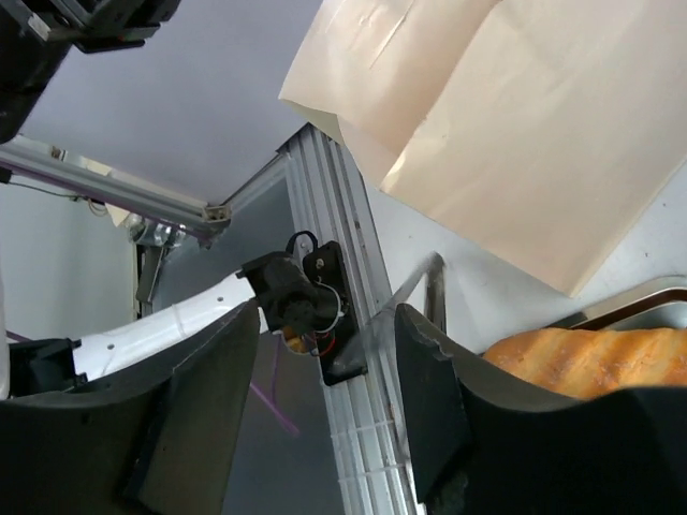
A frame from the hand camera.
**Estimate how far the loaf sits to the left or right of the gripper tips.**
right 20.3 cm

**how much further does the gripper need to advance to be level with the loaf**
7.7 cm

